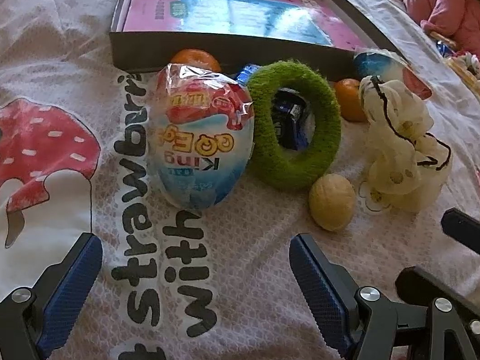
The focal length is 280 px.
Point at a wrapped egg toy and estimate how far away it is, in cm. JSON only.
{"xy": [197, 145], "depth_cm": 12.6}
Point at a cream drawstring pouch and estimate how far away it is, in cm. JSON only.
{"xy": [403, 149], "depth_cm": 12.9}
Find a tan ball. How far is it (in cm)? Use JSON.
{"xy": [332, 202], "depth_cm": 14.4}
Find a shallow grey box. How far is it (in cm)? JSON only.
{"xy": [157, 52], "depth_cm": 20.3}
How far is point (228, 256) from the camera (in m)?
0.14
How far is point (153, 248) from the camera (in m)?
0.13
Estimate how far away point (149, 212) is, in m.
0.15
